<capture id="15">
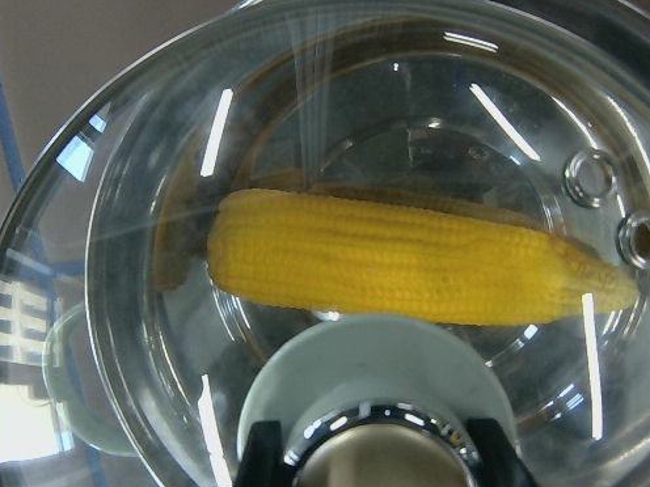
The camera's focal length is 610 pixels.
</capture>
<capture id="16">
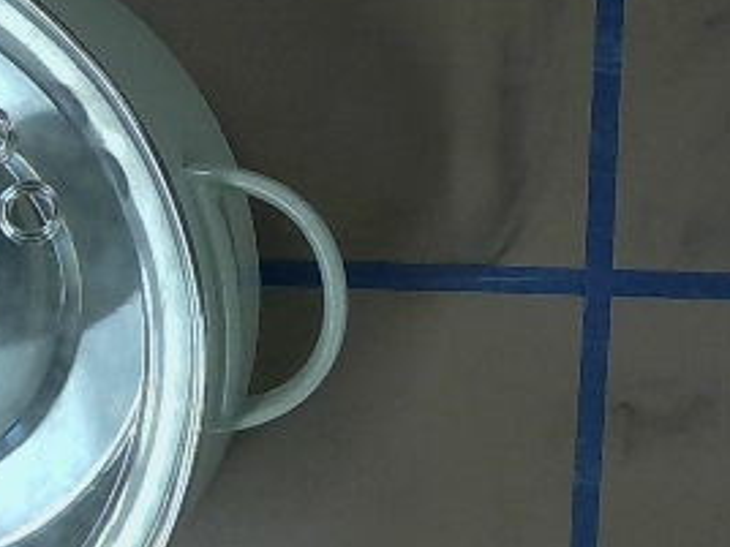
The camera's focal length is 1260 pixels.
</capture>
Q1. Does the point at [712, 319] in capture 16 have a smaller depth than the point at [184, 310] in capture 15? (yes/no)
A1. no

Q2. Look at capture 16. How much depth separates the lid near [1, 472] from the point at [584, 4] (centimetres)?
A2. 5.8 cm

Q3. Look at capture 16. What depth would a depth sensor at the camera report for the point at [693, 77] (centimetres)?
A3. 44.5 cm

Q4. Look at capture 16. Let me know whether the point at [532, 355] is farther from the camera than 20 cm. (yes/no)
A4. yes

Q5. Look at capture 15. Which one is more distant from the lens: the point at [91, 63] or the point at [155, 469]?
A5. the point at [91, 63]

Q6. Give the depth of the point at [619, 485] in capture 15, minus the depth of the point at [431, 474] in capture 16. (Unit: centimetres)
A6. -23.7 cm

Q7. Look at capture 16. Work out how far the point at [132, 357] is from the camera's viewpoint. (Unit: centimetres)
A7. 35.9 cm

